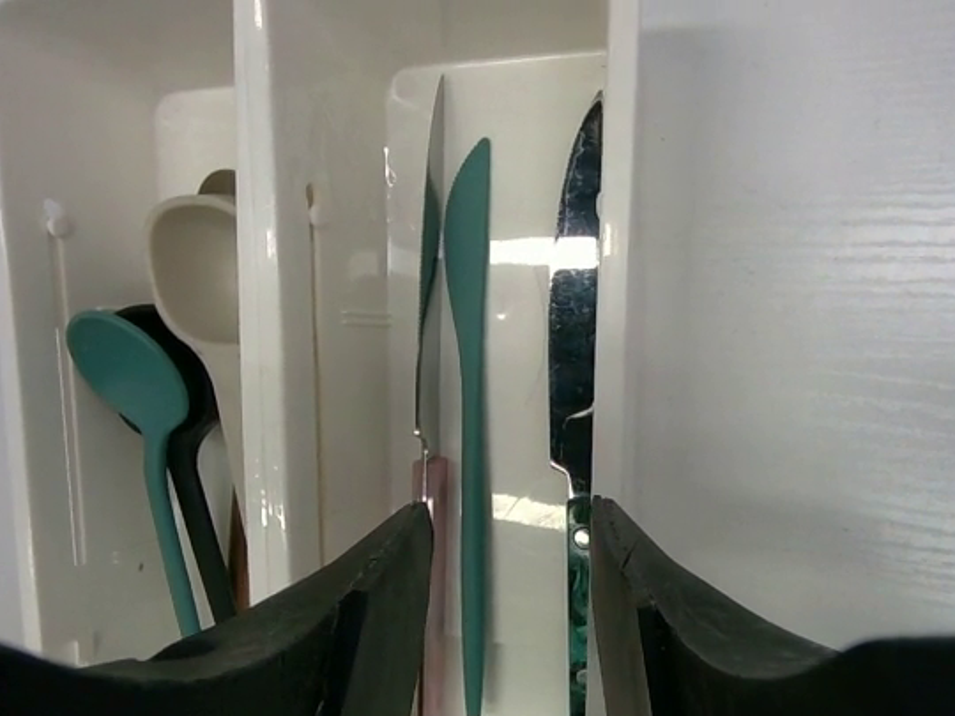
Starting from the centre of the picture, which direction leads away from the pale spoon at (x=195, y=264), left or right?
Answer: right
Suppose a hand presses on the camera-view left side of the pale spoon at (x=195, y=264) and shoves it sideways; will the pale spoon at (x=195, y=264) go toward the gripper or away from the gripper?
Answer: toward the gripper
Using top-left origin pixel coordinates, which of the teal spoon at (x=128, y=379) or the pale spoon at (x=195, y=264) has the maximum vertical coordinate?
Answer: the teal spoon
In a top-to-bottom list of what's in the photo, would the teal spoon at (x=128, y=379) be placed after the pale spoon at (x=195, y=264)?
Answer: yes
